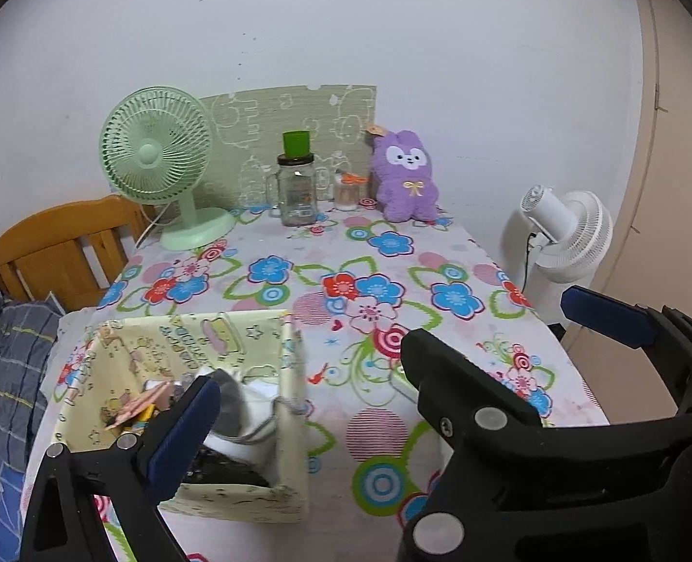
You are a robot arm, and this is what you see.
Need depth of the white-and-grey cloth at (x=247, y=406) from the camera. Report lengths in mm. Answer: 226 mm.
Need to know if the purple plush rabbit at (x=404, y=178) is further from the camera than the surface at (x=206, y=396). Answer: Yes.
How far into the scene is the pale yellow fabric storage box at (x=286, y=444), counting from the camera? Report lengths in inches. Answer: 5.9 in.
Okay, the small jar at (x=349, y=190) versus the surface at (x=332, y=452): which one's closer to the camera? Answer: The surface at (x=332, y=452).
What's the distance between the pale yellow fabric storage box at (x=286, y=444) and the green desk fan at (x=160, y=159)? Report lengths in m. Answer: 0.458 m.
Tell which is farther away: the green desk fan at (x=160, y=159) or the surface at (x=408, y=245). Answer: The surface at (x=408, y=245).
